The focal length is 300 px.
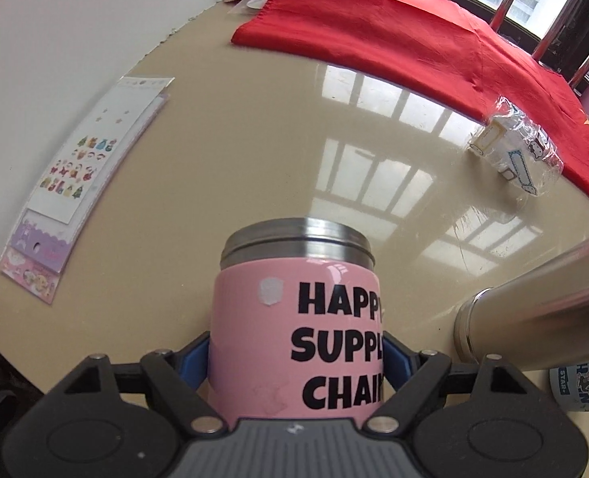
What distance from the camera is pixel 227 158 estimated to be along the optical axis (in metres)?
0.235

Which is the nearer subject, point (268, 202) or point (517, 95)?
point (268, 202)

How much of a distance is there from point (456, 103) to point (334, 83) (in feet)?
0.485

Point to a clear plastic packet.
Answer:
(513, 157)

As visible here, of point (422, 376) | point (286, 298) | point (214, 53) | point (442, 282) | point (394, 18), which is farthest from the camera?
point (394, 18)

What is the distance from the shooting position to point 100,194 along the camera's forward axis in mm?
213

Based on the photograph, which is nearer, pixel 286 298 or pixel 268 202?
pixel 286 298

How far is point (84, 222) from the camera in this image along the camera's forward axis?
0.660 ft

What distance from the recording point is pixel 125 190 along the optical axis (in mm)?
218

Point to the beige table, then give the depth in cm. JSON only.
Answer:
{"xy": [255, 145], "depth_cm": 24.2}

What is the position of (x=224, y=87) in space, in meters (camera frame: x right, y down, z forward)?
(-0.072, -0.158, 0.275)

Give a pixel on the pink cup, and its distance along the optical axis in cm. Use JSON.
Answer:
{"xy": [295, 322], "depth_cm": 9.4}

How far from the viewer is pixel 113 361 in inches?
6.46

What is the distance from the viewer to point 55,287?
0.179 meters

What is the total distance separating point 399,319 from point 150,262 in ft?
0.583

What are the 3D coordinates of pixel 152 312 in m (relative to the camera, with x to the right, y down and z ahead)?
(-0.096, 0.048, 0.181)

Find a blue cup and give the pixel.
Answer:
(585, 386)

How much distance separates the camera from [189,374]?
0.099 meters

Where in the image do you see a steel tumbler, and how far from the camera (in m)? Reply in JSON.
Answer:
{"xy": [545, 322], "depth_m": 0.104}

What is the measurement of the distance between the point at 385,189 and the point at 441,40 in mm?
305

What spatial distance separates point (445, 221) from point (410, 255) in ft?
0.163

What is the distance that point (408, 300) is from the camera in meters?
0.195
